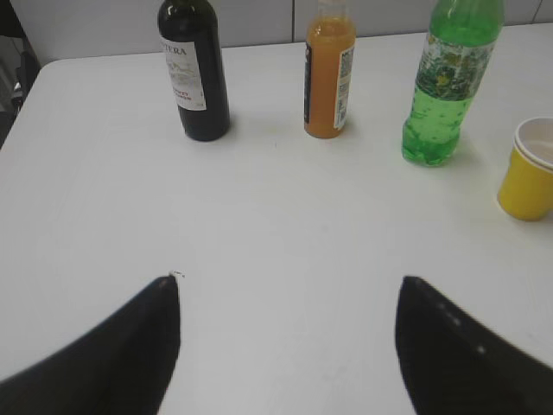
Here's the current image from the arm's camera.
Question: For the gripper to line up with the sprite at (445,86), what vertical move in the gripper's frame is needed in centimetres? A rough figure will do. Write numbers in words.
Answer: Up: three centimetres

Question: How far apart are the fingertips and the paper cup at (527,178) in centimetres? A rough figure will do. Write numbers in words.
Answer: Thirty-four centimetres

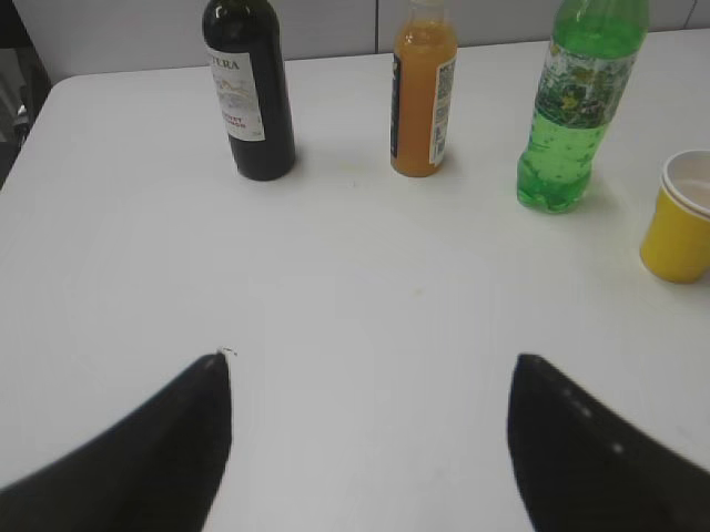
Question: For the gripper to line up with the dark bottle at (250,91), what vertical move in the gripper's frame is needed in centimetres? A rough figure will do. Write numbers in words.
Answer: Up: four centimetres

Question: How far apart are the fingertips and the juice at (422,93) in centimetres? A rough figure will do. Write numbers in words.
Answer: Thirty-seven centimetres

